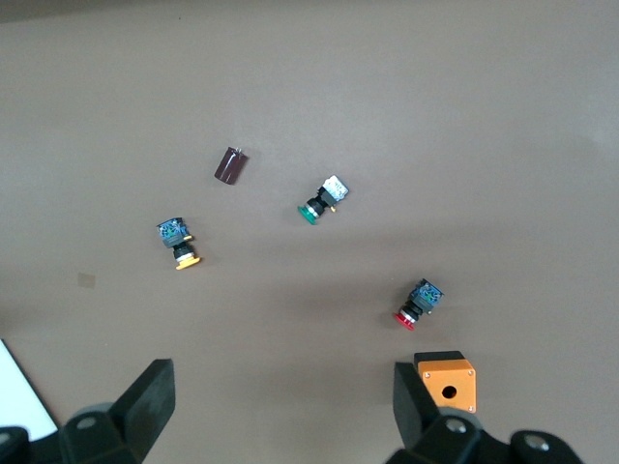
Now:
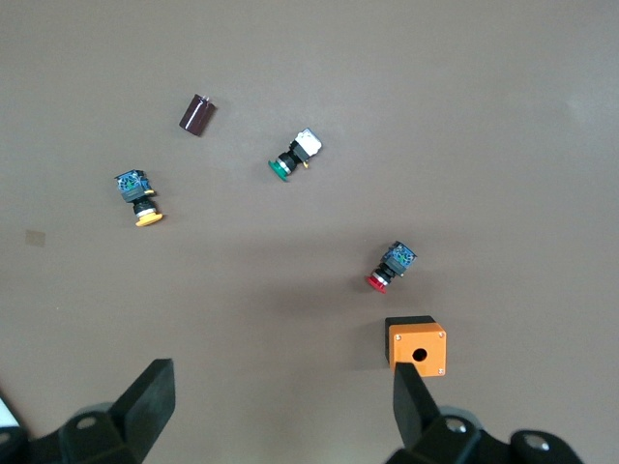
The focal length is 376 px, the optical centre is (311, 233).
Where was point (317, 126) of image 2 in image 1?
[343, 171]
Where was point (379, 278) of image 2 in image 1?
[407, 316]
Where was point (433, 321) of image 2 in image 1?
[462, 357]
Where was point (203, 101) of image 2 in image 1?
[236, 154]
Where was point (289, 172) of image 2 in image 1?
[317, 216]
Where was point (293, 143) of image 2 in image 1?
[321, 189]
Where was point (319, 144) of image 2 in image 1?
[345, 189]
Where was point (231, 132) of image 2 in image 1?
[262, 180]
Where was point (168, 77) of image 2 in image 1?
[204, 132]
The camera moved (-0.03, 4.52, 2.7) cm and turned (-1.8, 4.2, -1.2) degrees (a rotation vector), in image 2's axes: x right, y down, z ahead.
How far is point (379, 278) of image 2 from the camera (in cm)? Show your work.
In image 1: (407, 316)
Lens distortion: small
Corrected for the turn = (407, 316) rotated by (1.8, -4.2, 1.2) degrees = (376, 304)
Disparity in y = 304 - 278 = 26 px
Pixels from centre = 304 - 233 = 71 px
Depth = (focal length * move down - pixels from centre * move ahead) / disparity = (376 * 4.52 - 71 * 2.7) / 26 = (1699.52 - 191.7) / 26 = 1507.82 / 26 = 58.0 cm
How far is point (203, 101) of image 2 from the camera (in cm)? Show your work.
In image 1: (236, 154)
Lens distortion: small
Corrected for the turn = (236, 154) rotated by (1.8, -4.2, 1.2) degrees = (208, 138)
Disparity in y = 138 - 101 = 37 px
Pixels from centre = 138 - 233 = -95 px
Depth = (focal length * move down - pixels from centre * move ahead) / disparity = (376 * 4.52 - (-95) * 2.7) / 37 = (1699.52 - (-256.5)) / 37 = 1956.02 / 37 = 52.9 cm
